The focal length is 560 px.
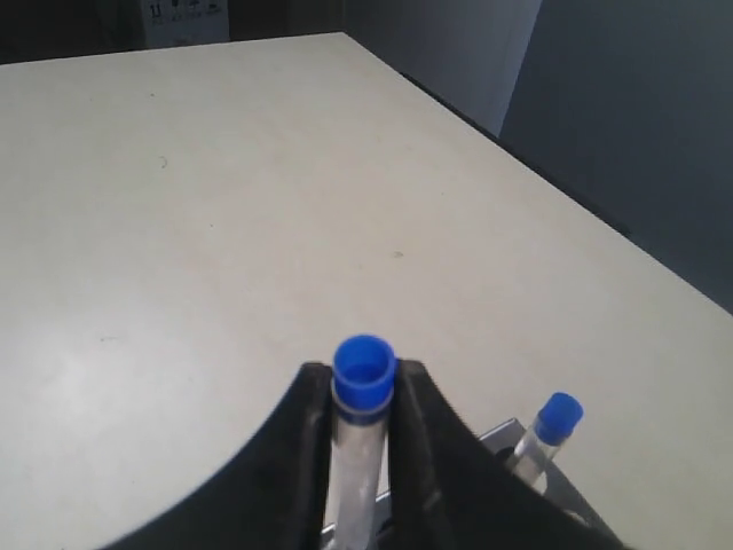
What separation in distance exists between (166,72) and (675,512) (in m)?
0.58

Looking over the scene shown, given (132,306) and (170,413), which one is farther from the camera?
(132,306)

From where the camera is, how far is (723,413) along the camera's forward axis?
1.168ft

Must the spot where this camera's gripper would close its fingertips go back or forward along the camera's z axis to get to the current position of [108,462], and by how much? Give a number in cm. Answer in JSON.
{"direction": "forward", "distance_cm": 15.8}

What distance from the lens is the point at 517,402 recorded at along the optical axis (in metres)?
0.34

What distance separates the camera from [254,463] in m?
0.08

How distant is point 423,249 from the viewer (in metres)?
0.44

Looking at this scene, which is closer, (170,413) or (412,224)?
(170,413)

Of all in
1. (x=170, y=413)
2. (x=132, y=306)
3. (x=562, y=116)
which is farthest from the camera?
(x=562, y=116)

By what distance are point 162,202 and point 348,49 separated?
379 mm

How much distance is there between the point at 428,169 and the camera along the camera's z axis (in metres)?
0.53

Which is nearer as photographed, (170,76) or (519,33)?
(170,76)

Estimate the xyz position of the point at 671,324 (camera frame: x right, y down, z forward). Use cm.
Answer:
(22.1, 5.3, 41.0)

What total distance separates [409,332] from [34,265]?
24.7 cm

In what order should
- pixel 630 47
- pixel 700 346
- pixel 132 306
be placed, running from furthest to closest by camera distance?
pixel 630 47, pixel 700 346, pixel 132 306

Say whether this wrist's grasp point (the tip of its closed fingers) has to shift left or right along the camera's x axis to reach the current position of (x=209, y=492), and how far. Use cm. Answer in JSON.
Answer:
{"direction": "left", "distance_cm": 1.9}

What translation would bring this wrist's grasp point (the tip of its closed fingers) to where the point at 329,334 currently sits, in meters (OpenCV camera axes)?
(-0.022, 0.021, 0.239)

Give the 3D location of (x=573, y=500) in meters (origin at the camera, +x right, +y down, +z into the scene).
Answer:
(0.076, 0.091, 0.207)

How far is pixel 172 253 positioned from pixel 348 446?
31.0 cm

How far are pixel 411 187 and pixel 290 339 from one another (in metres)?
0.21

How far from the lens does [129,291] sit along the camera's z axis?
0.36m

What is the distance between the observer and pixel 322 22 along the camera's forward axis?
1520mm

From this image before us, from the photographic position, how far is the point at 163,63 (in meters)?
0.61

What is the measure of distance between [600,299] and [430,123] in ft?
0.87

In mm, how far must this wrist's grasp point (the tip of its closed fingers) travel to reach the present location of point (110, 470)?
211

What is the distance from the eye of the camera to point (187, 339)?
340 millimetres

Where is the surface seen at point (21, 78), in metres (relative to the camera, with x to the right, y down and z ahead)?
(-0.330, -0.166, 0.547)
